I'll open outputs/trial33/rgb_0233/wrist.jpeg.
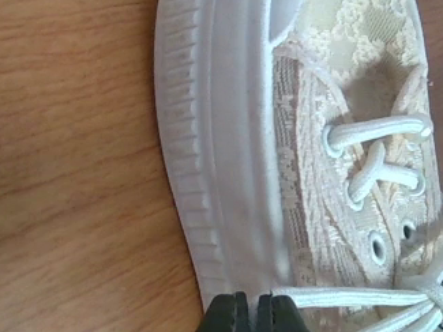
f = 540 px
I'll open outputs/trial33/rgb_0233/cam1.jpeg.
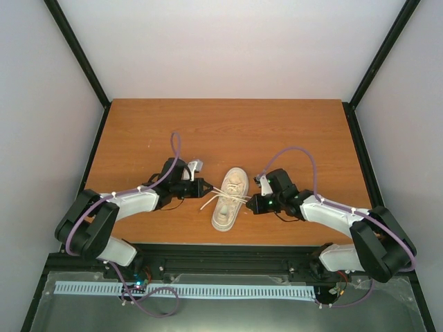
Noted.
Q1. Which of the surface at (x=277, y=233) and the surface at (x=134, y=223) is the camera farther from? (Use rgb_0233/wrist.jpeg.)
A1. surface at (x=134, y=223)

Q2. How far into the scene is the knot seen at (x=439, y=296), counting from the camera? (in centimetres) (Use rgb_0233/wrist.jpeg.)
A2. 14.2

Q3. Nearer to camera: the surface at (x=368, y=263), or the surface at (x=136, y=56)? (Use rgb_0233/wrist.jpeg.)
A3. surface at (x=368, y=263)

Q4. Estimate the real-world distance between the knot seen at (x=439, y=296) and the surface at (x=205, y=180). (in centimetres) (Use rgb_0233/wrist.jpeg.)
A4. 7.1

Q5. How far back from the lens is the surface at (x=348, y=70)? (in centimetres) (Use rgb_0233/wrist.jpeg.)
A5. 16.9

